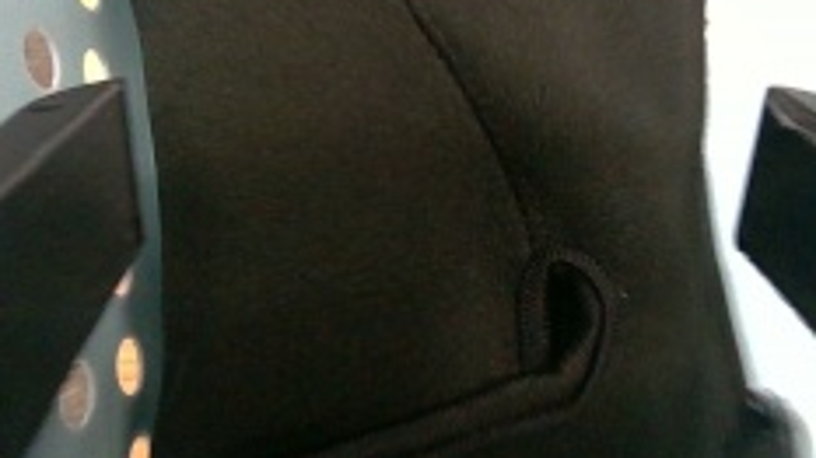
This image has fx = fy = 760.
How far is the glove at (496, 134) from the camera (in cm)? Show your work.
Real span ≈ 7.1 cm
Opposite edges: (160, 162), (701, 118)
Span in the image = sqrt((701 - 160)^2 + (162 - 118)^2) = 543 px
Distance = focal length * real span / span in the image = 760 * 7.1 / 543 = 9.9 cm
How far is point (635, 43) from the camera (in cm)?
10.0
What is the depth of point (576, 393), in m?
0.09
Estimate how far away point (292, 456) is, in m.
0.10
